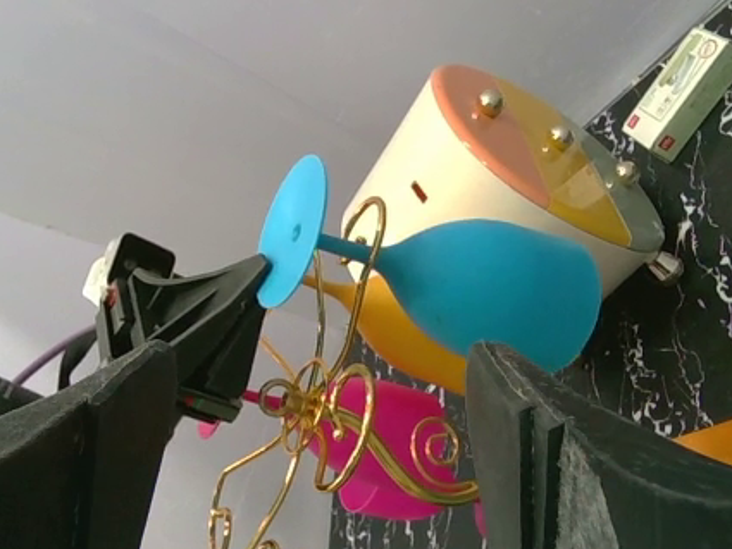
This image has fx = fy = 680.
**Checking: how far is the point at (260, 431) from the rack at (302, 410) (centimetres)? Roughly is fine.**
69 cm

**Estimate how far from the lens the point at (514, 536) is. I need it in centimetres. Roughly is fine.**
11 cm

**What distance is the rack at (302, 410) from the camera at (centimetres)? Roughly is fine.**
38 cm

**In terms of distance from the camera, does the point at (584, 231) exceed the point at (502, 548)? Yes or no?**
Yes

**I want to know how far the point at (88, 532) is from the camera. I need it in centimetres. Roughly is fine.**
10 cm

